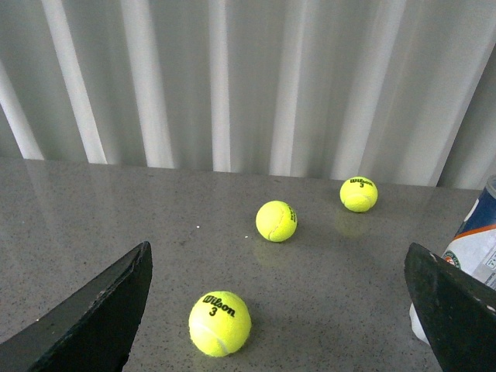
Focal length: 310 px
> Could a parallel gripper set to 0.04 m close around the yellow tennis ball at pixel (x=219, y=317)? Write 1 for yes and 0 for no.
0
> Please report the distance between the lens and the yellow tennis ball at pixel (x=219, y=317). Answer in a sentence.
In this image, the depth of the yellow tennis ball at pixel (x=219, y=317) is roughly 0.326 m.
